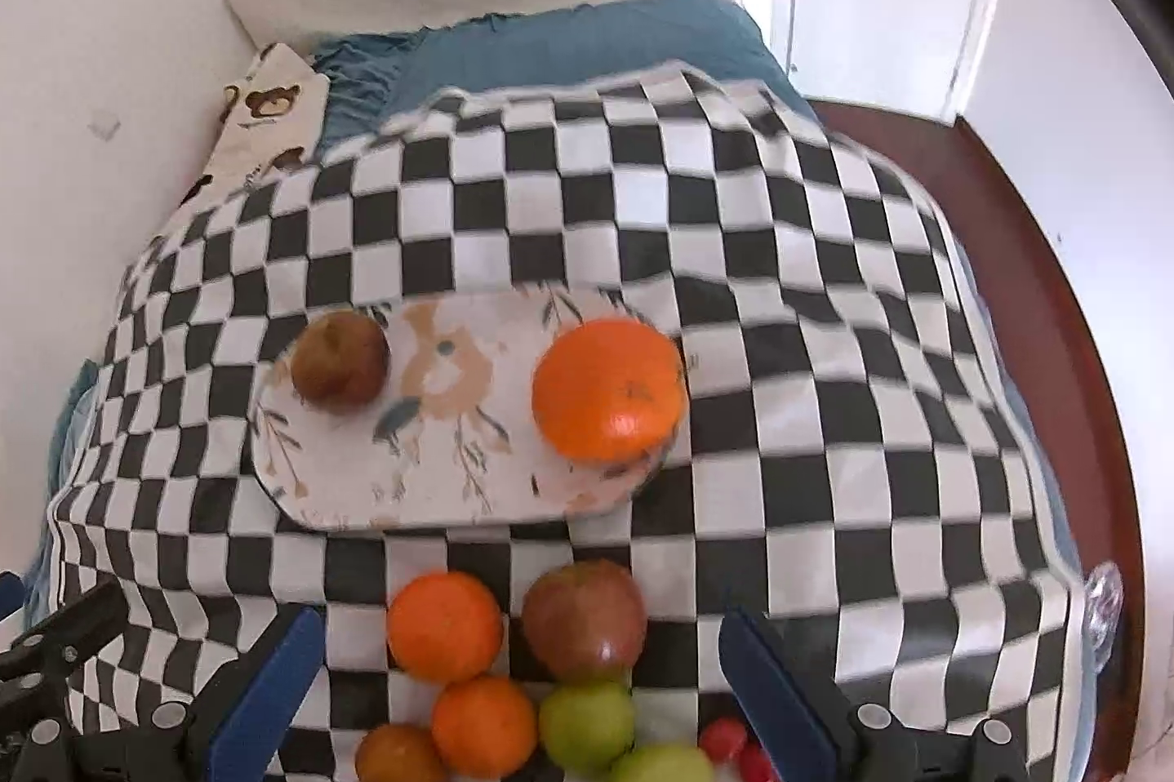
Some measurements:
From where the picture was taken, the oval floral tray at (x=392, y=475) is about 30.9 cm away.
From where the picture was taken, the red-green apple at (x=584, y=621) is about 23.5 cm away.
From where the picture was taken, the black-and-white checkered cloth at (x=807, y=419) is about 24.7 cm away.
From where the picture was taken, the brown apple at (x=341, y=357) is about 28.2 cm away.
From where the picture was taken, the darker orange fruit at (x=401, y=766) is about 23.5 cm away.
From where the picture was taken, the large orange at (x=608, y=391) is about 24.0 cm away.
